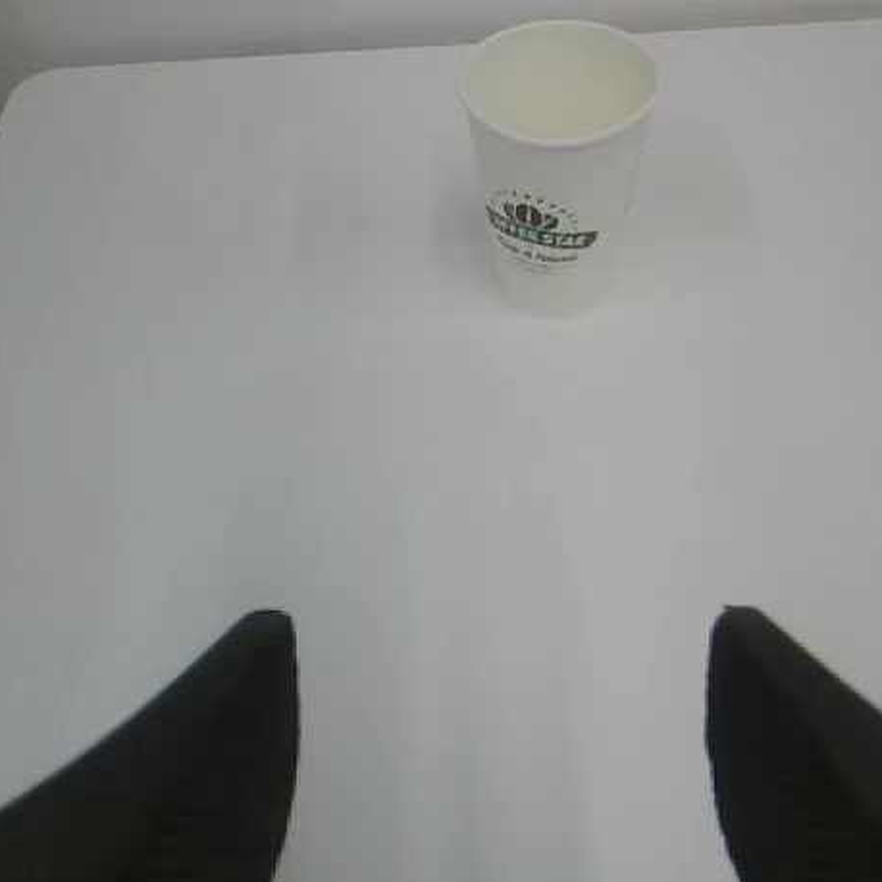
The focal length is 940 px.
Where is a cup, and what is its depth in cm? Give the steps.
Location: (557, 158)
Endpoints: (474, 146), (633, 184)
Apparent span = sqrt((633 - 474)^2 + (184 - 146)^2) = 163 px
Actual span ≈ 7.1 cm
Depth = focal length * actual span / apparent span = 940 * 7.1 / 163 = 40.9 cm
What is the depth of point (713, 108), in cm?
57.4
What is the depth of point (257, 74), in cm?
61.4
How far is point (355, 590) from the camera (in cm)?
38.8
